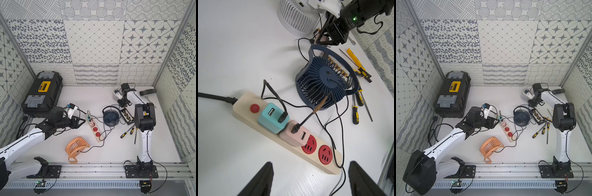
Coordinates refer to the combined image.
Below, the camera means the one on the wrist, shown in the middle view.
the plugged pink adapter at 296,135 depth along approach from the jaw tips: 8.2 centimeters
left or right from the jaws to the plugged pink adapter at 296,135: Left
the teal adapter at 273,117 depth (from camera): 17.8 centimeters
